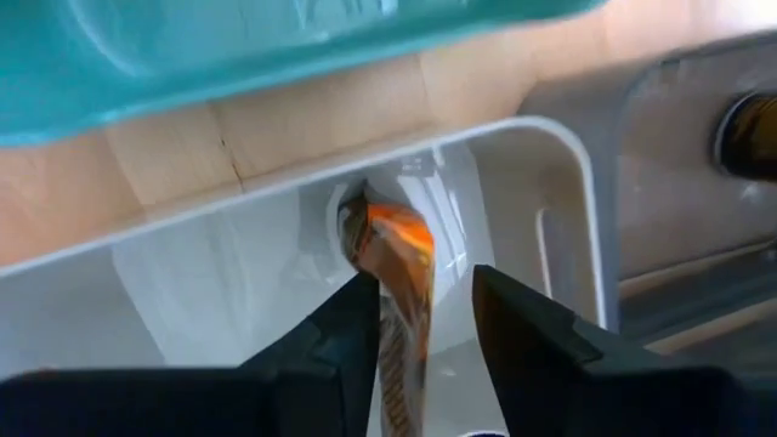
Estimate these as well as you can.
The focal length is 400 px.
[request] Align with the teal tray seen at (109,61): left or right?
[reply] Left for the teal tray.
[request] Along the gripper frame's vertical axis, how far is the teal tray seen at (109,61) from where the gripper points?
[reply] Move the gripper 2.3 inches up.
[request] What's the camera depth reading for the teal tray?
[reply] It's roughly 6.1 inches from the lens.
